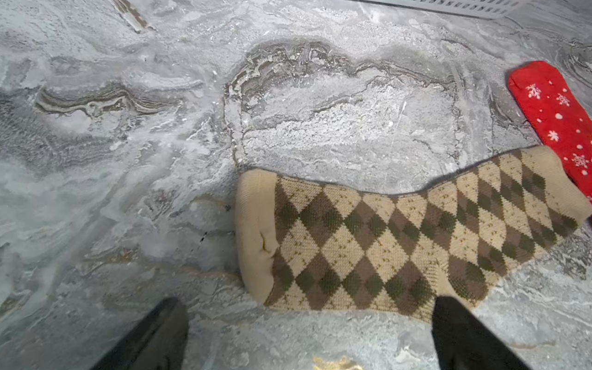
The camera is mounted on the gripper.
I want to know how far pixel (19,51) is from the camera. Roughly is fine.
about 0.21 meters

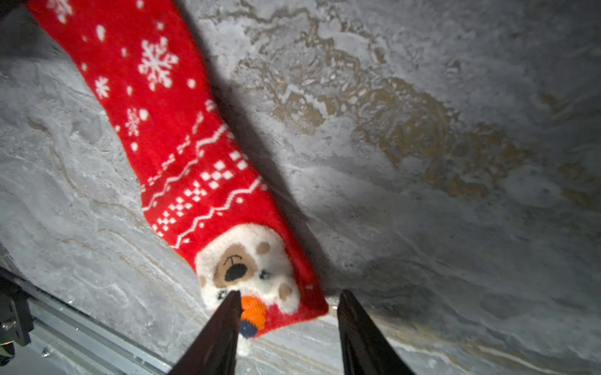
I want to know how far pixel (289,337) is from the camera. Roughly is fine.
about 0.13 meters

